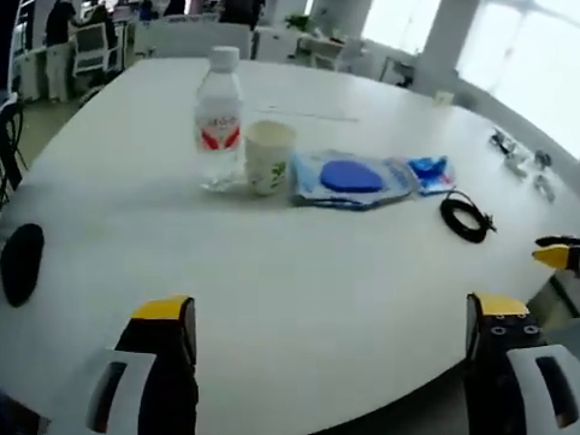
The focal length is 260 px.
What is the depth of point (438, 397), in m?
0.168
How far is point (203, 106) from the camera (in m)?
0.242
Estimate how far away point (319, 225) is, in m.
0.317
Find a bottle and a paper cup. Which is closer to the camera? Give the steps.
Bottle: at (218, 95), depth ≈ 24.2 cm
Paper cup: at (271, 135), depth ≈ 32.2 cm
Comparison: 24.2 < 32.2
Answer: bottle
